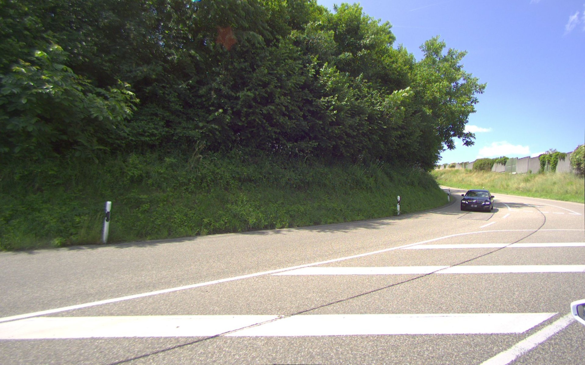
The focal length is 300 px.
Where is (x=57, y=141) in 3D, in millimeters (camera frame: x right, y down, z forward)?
(-7884, -1388, 9949)

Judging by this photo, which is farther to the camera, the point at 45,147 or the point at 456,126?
the point at 456,126

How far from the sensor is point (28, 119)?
8.01m

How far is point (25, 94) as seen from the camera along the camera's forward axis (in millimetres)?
7850

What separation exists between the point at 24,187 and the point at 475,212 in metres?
20.8

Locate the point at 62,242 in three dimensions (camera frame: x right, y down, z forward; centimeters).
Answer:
(-573, 136, 740)

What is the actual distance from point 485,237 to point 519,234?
5.70 ft

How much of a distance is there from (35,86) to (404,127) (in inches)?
837

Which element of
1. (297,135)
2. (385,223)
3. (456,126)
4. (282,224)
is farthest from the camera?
(456,126)

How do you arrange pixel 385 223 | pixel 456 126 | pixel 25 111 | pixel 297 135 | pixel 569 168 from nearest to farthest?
pixel 25 111, pixel 385 223, pixel 297 135, pixel 456 126, pixel 569 168

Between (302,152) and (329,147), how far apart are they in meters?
2.90

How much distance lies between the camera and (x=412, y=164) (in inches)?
1013

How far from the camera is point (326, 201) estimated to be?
14.4 m

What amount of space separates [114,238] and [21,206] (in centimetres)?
255

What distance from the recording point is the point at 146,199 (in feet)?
31.6

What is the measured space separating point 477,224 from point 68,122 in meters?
15.5

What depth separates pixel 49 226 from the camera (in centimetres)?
766

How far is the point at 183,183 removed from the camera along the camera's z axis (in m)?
10.9

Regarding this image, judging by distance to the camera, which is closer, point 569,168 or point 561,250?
point 561,250

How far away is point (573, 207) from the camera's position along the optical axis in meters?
22.0

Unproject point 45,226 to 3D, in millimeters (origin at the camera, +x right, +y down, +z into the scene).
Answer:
(-6294, 1017, 7591)

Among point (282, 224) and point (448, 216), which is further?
point (448, 216)

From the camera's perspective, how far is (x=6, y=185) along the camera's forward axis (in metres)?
8.13
